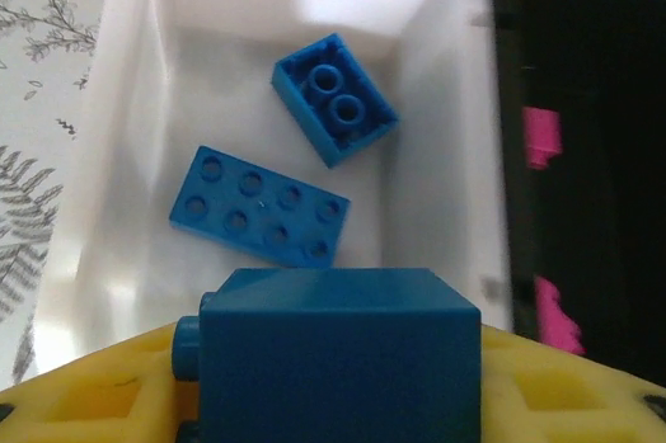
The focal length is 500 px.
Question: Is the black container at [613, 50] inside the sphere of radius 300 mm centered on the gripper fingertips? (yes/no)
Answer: yes

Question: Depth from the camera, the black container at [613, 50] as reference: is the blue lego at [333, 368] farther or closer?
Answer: closer

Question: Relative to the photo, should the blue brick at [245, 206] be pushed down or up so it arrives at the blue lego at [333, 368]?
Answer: down

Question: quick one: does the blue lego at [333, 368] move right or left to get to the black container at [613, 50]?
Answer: right

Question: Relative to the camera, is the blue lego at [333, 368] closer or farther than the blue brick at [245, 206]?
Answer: closer

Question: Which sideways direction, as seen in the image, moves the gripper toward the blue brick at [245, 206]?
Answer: left

